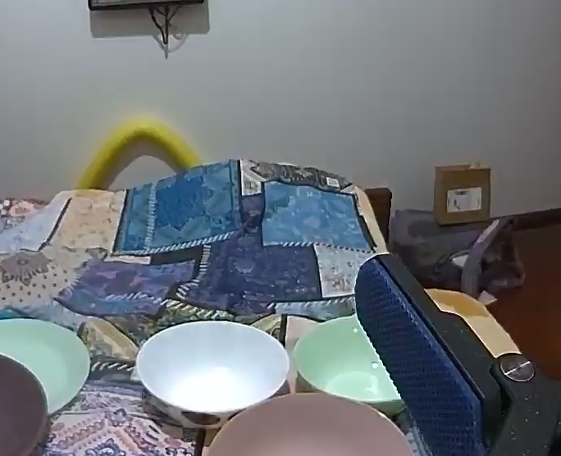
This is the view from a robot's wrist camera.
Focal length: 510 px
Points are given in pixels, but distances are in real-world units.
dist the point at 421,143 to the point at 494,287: 0.62 meters
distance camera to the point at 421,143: 1.90 meters
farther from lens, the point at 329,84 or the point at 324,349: the point at 329,84
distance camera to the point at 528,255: 1.99 meters
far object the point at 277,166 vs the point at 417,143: the point at 417,143
